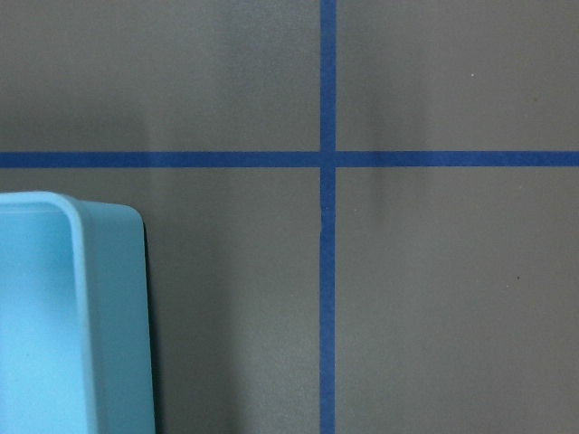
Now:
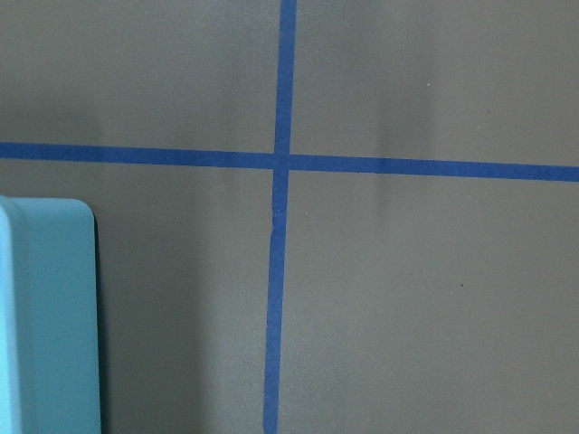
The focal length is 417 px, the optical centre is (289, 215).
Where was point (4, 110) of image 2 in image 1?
[52, 121]
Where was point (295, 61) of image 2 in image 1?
[337, 59]
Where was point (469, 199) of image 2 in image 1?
[520, 188]
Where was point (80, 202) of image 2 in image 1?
[130, 208]
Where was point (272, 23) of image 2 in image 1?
[313, 22]
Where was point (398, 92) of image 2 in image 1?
[442, 84]
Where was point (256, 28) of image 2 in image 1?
[298, 28]
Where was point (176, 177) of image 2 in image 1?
[224, 180]
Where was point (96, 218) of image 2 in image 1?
[145, 224]
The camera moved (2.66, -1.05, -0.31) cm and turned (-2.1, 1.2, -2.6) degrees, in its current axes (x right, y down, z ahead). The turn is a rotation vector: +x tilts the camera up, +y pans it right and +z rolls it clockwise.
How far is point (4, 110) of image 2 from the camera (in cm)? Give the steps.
In image 1: (52, 121)
Lens distortion: small
Without the rotation = (52, 121) rotated by (2.1, -1.2, 2.6) degrees = (43, 92)
Shift in x = 43 - 4 = 39 px
Pixels from centre = 43 - 289 = -246 px
Depth = (focal length * move right - pixels from centre * move ahead) / shift = (417 * 2.66 - (-246) * (-0.31)) / 39 = (1109.22 - 76.26) / 39 = 1032.96 / 39 = 26.5 cm
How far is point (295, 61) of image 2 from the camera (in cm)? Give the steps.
In image 1: (337, 59)
Lens distortion: small
Without the rotation = (337, 59) rotated by (2.1, -1.2, 2.6) degrees = (336, 44)
Shift in x = 336 - 295 = 41 px
Pixels from centre = 336 - 289 = 47 px
Depth = (focal length * move right - pixels from centre * move ahead) / shift = (417 * 2.66 - 47 * (-0.31)) / 41 = (1109.22 - (-14.57)) / 41 = 1123.79 / 41 = 27.4 cm
